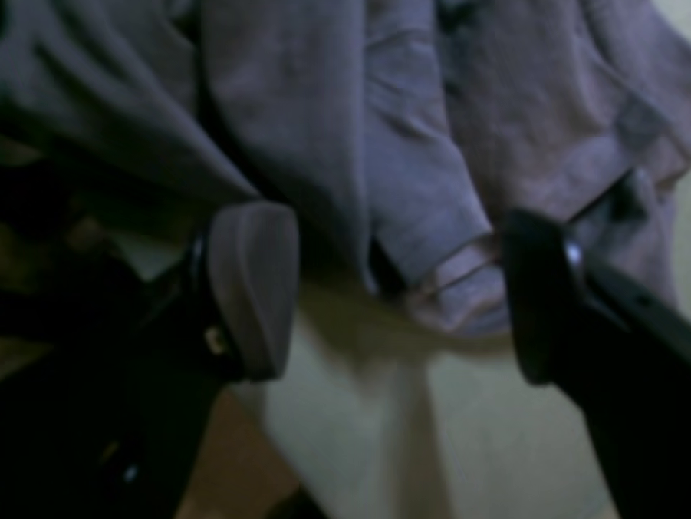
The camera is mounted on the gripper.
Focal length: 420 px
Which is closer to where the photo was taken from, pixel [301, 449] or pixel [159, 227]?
pixel [301, 449]
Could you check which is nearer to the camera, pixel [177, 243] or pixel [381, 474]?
pixel [381, 474]
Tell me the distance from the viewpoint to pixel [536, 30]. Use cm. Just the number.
15.0
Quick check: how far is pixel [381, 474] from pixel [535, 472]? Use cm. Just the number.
6.0
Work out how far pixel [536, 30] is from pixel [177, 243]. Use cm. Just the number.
17.2
